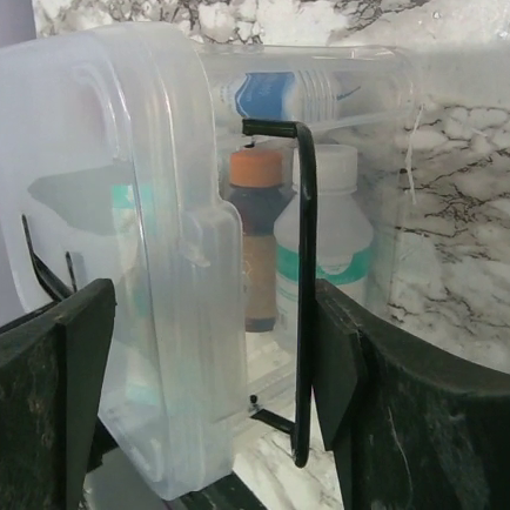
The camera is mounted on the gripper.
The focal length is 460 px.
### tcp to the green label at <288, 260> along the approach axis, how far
1.8 inches more.

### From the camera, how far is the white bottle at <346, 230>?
About 8.3 inches from the camera.

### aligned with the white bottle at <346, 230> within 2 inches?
No.

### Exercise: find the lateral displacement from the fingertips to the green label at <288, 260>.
My estimate is 1.4 inches right.

